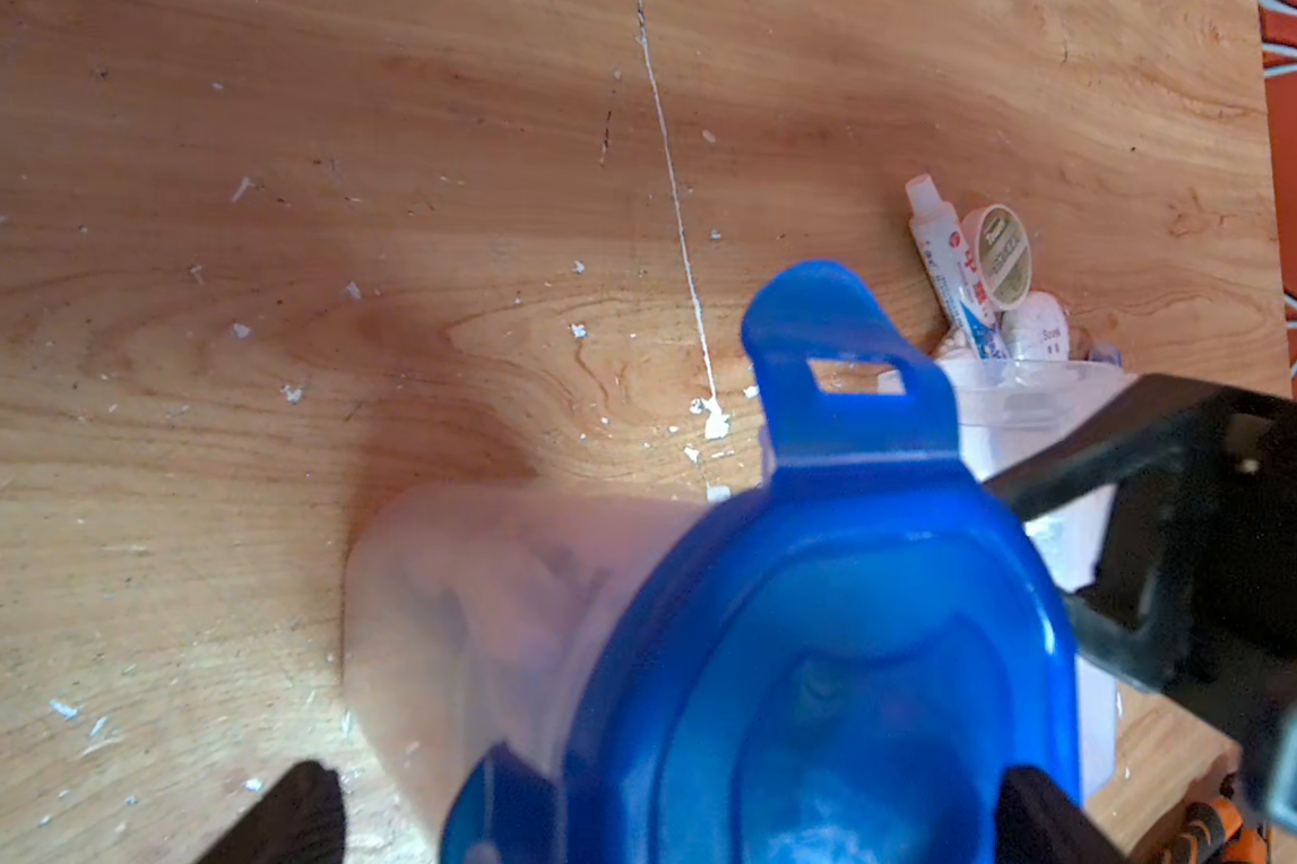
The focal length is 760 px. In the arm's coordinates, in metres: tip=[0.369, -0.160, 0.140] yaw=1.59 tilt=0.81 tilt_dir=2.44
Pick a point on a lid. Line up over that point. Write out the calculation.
Lid: at (813, 775)
Where the gripper would land: (679, 804)
Error right in the image: about 0.006 m
Error up in the image: about 0.008 m
Image right, in the arm's axes = (cos(yaw), sin(yaw)) = (cos(1.59), sin(1.59)) = (-0.019, 1.000)
Image up, in the arm's axes = (-sin(yaw), cos(yaw)) = (-1.000, -0.019)
Move = error right * image right + error up * image up = 0.006 * (-0.019, 1.000) + 0.008 * (-1.000, -0.019) = (-0.008, 0.006) m
New position = tip + move = (0.369, -0.160) + (-0.008, 0.006) = (0.361, -0.154) m
Distance to move = sqrt((-0.008)^2 + 0.006^2) = 0.010 m
Lined up to begin with (within 0.02 m)? 0.010 < 0.02, so yes
